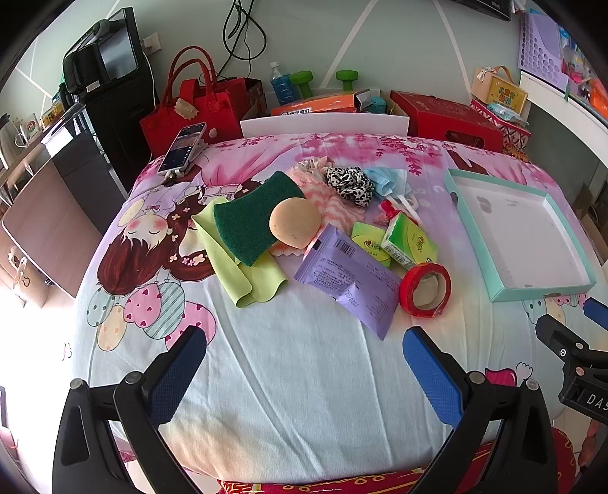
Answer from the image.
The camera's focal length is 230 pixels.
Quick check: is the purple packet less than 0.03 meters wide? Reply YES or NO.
NO.

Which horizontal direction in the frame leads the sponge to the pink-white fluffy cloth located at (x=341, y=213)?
Right.

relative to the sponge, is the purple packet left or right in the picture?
Right.

